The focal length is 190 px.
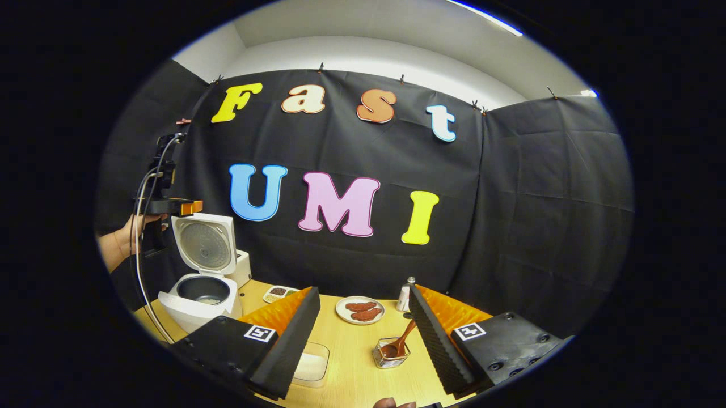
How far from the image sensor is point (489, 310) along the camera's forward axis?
0.651m

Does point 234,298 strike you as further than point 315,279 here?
No

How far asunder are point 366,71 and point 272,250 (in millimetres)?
1330

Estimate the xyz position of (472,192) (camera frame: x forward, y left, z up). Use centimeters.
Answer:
(95.5, -65.8, 10.0)

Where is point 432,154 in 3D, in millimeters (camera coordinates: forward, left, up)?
(905, -375, 329)

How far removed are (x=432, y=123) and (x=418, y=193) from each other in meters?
0.495

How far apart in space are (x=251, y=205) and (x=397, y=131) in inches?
33.89

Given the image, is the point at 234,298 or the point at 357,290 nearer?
the point at 234,298

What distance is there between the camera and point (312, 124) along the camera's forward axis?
80.0cm

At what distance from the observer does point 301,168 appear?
810 mm

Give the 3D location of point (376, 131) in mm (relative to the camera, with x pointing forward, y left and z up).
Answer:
(854, -65, 442)

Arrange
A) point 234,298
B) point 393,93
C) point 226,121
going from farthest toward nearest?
1. point 393,93
2. point 226,121
3. point 234,298

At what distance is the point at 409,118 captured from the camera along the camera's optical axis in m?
0.882

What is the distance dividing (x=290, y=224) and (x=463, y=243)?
0.969 metres

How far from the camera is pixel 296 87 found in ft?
2.441

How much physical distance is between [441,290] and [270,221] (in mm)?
1071

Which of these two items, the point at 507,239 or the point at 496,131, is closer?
the point at 507,239

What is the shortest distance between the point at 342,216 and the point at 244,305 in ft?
2.147

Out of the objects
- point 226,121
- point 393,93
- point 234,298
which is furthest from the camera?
point 393,93

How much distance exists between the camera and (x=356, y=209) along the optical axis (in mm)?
853

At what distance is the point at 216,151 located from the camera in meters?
0.653

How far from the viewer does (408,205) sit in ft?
2.911

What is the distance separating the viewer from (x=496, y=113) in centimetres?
88.3
